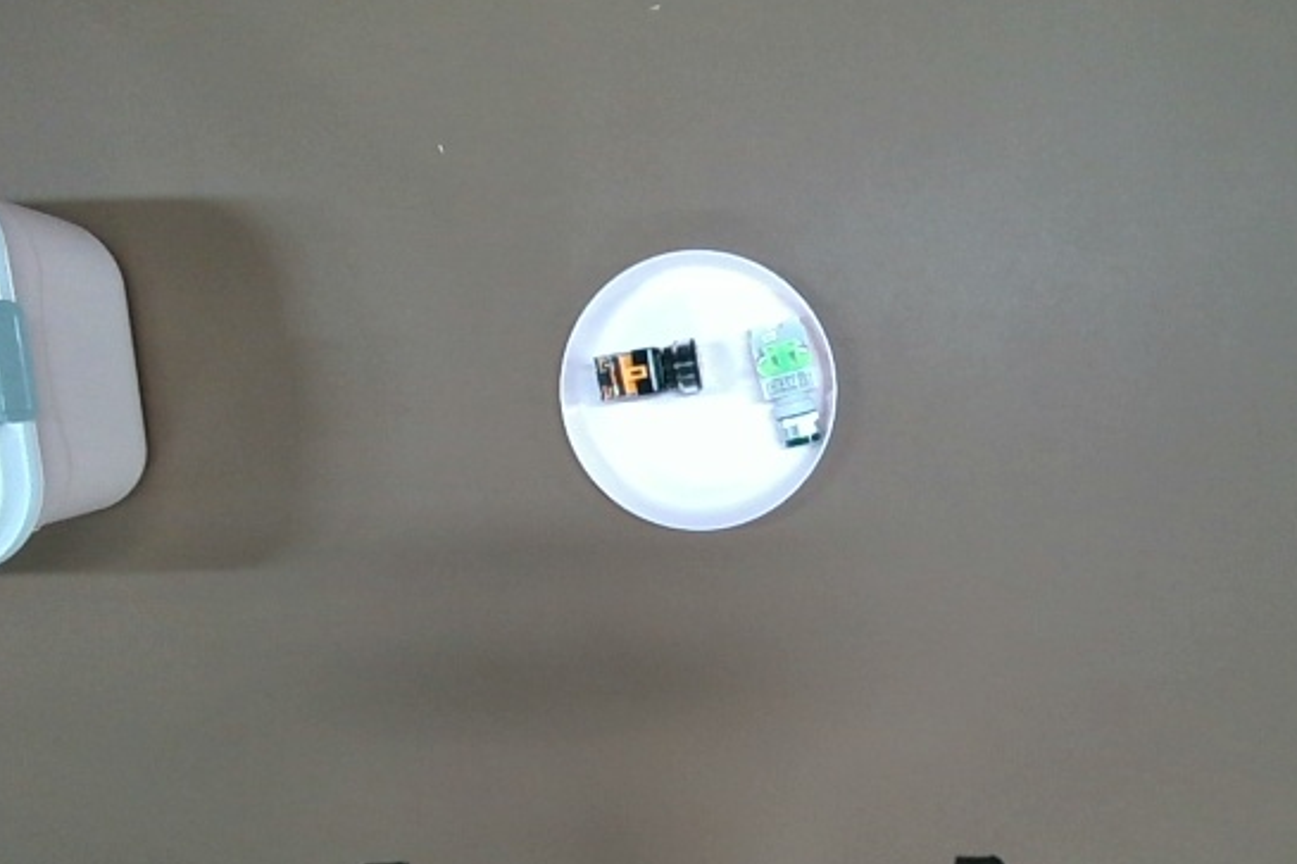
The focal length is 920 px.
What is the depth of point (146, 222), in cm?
62.2
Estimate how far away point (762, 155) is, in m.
0.60
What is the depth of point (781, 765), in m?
0.67
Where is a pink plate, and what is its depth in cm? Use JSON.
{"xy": [693, 479], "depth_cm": 63.3}
